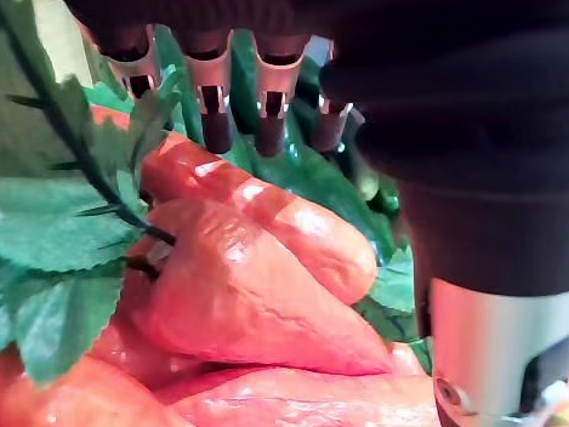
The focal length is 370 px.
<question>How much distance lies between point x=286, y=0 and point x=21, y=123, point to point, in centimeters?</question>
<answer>That's roughly 8.7 cm.</answer>
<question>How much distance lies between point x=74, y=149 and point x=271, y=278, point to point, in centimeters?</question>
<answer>That's roughly 7.4 cm.</answer>
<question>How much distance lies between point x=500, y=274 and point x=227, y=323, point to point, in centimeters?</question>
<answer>That's roughly 7.7 cm.</answer>
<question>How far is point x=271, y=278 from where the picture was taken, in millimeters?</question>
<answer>It's 118 mm away.</answer>
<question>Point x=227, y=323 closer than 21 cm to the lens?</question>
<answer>yes</answer>
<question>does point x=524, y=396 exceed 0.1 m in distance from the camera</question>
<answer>no</answer>
